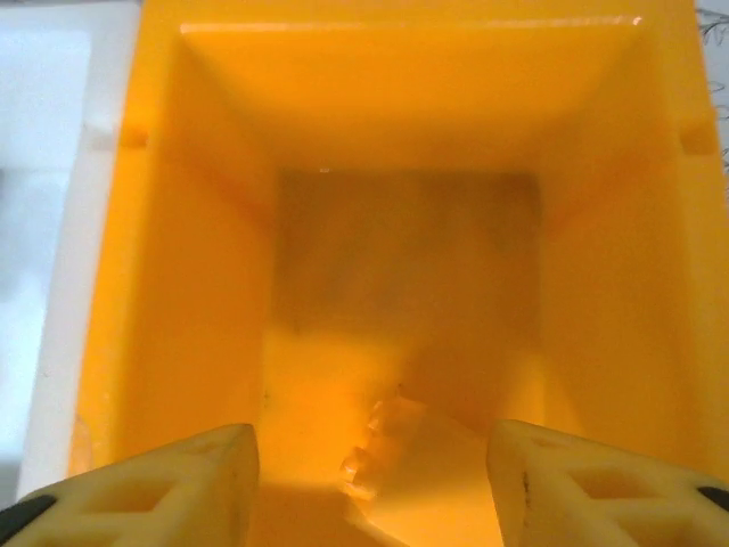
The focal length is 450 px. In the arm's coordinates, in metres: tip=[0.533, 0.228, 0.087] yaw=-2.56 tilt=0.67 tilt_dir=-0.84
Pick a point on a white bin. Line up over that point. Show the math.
White bin: pixel (46, 227)
Spot straight below the gripper: (387, 422)
Offset right in the image ≈ -0.139 m
Offset up in the image ≈ 0.075 m
Image right, in the arm's axes = (cos(yaw), sin(yaw)) = (cos(-2.56), sin(-2.56)) = (-0.836, -0.549)
Image up, in the arm's axes = (-sin(yaw), cos(yaw)) = (0.549, -0.836)
Move = offset right * image right + offset up * image up = -0.139 * (-0.836, -0.549) + 0.075 * (0.549, -0.836) = (0.157, 0.014) m
Target = tip + move = (0.533, 0.228) + (0.157, 0.014) = (0.690, 0.242) m
Distance to move = sqrt(0.157^2 + 0.014^2) = 0.158 m
Lined up before the move (within 0.02 m)? 0.158 >= 0.02, so no
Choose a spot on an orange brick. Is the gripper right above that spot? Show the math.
Orange brick: pixel (427, 479)
Spot straight below the gripper: (387, 422)
Offset right in the image ≈ 0.011 m
Offset up in the image ≈ -0.014 m
Image right, in the arm's axes = (cos(yaw), sin(yaw)) = (cos(-2.56), sin(-2.56)) = (-0.836, -0.549)
Image up, in the arm's axes = (-sin(yaw), cos(yaw)) = (0.549, -0.836)
Move = offset right * image right + offset up * image up = 0.011 * (-0.836, -0.549) + (-0.014) * (0.549, -0.836) = (-0.017, 0.006) m
Target = tip + move = (0.533, 0.228) + (-0.017, 0.006) = (0.516, 0.234) m
Distance to move = sqrt((-0.017)^2 + 0.006^2) = 0.018 m
Lined up (within 0.02 m)? 0.018 < 0.02, so yes
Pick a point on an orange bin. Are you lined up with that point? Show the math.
Orange bin: pixel (399, 103)
Spot straight below the gripper: (387, 422)
Offset right in the image ≈ 0.008 m
Offset up in the image ≈ 0.085 m
Image right, in the arm's axes = (cos(yaw), sin(yaw)) = (cos(-2.56), sin(-2.56)) = (-0.836, -0.549)
Image up, in the arm's axes = (-sin(yaw), cos(yaw)) = (0.549, -0.836)
Move = offset right * image right + offset up * image up = 0.008 * (-0.836, -0.549) + 0.085 * (0.549, -0.836) = (0.040, -0.075) m
Target = tip + move = (0.533, 0.228) + (0.040, -0.075) = (0.573, 0.153) m
Distance to move = sqrt(0.040^2 + (-0.075)^2) = 0.085 m
Lined up (within 0.02 m)? 0.085 >= 0.02, so no
